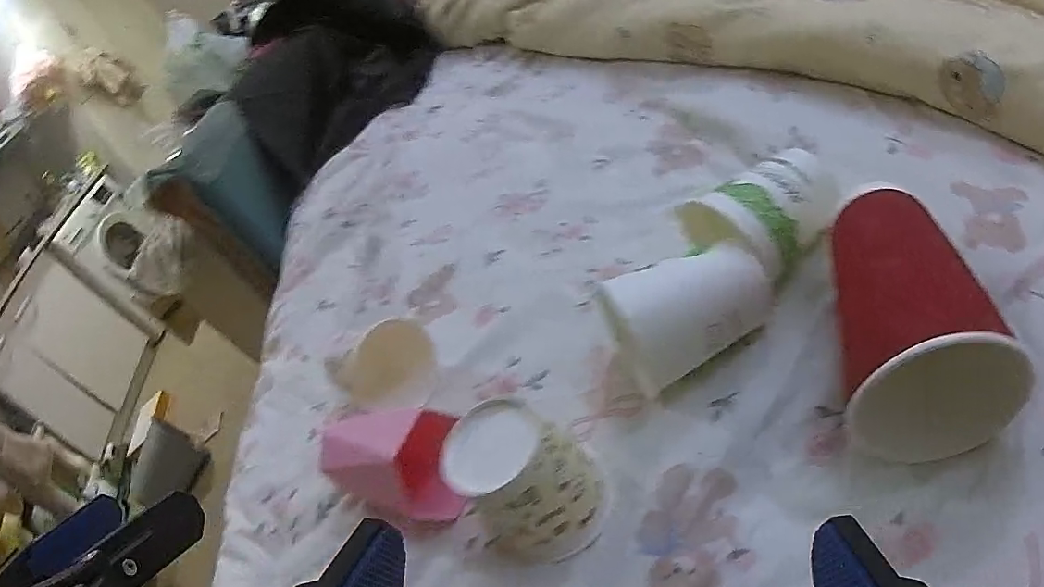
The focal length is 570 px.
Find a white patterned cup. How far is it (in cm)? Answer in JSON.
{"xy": [535, 487], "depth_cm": 25.0}
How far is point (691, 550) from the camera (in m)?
0.256
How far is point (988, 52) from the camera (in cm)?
27.8
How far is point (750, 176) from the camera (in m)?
0.309
